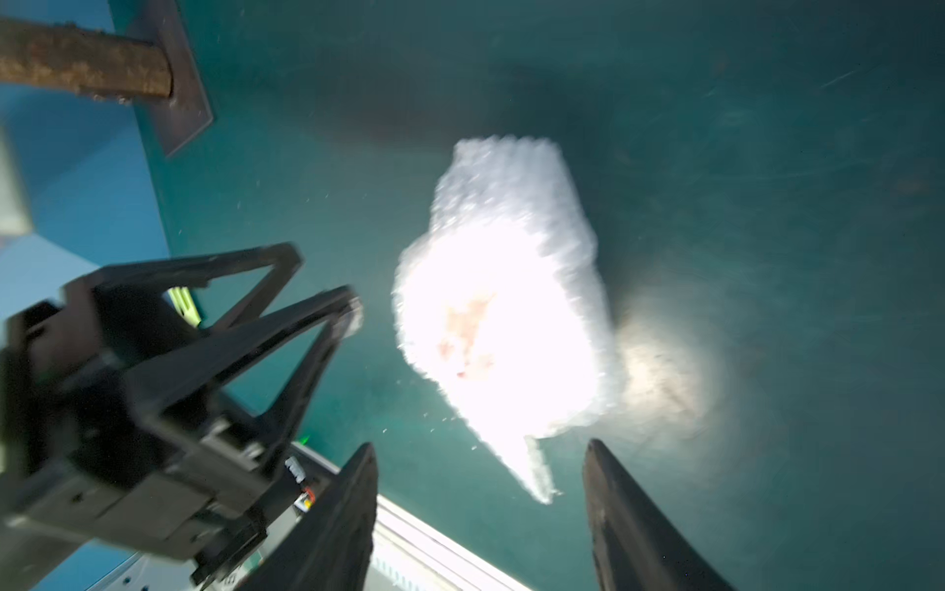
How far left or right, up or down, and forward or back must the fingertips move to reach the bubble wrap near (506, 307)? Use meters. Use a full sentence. To touch the bubble wrap near (506, 307), the robot must shift its gripper 0.016 meters to the right, 0.011 meters up and 0.072 meters forward.
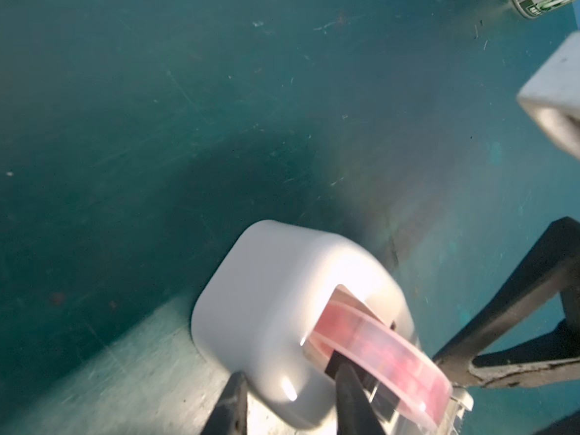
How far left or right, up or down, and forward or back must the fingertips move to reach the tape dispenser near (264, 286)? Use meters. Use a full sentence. To touch the tape dispenser near (264, 286), the robot must shift its gripper 0.009 meters to the left, 0.011 meters up and 0.014 meters forward.
